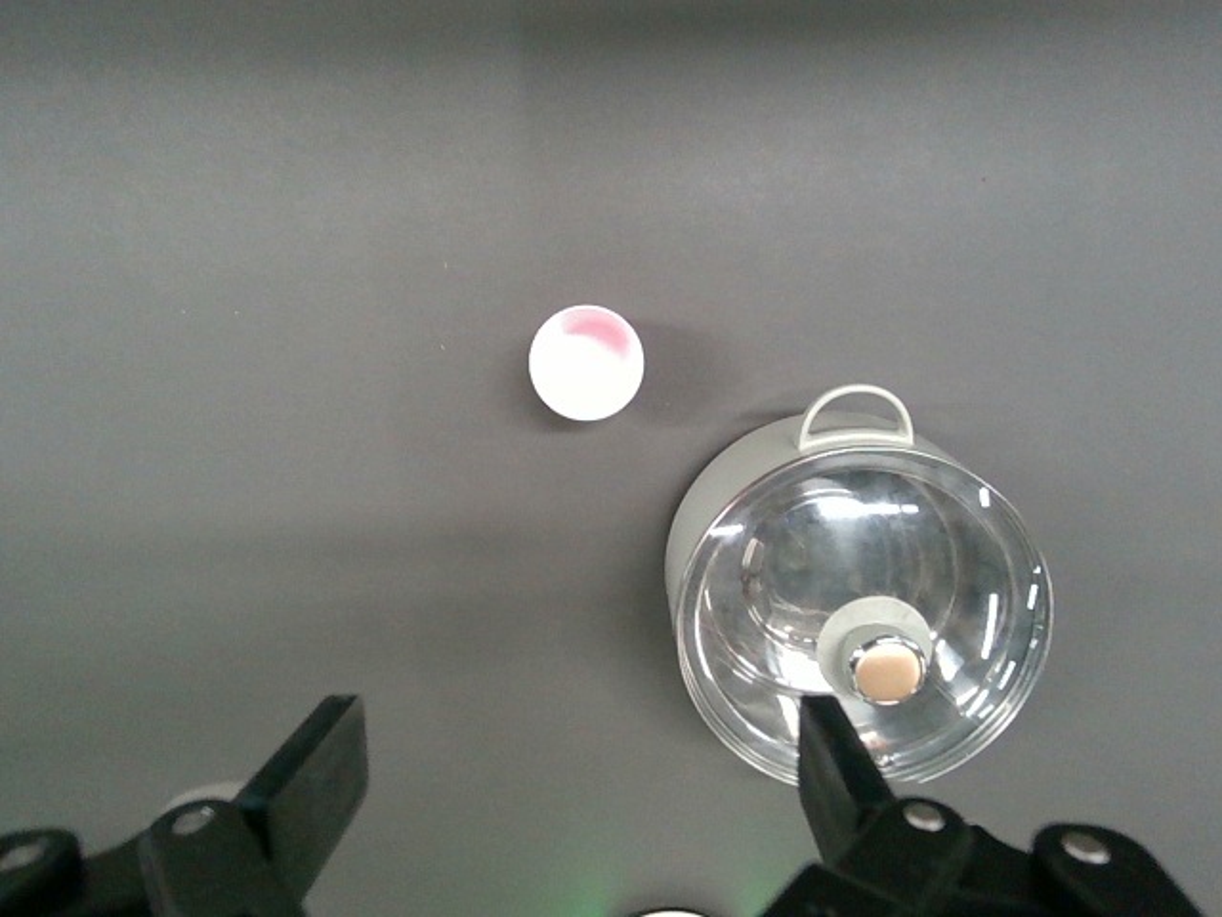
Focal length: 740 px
### Can the hand, opened 3 cm, get around the cup?
[A] No [B] Yes
A

### Let me know the depth of the cup.
[A] 53.7 cm [B] 161.2 cm [C] 279.5 cm [D] 93.0 cm
A

### How far is the pot located at (860, 619) away from the cup located at (587, 362)?
[A] 25.5 cm [B] 38.0 cm
A

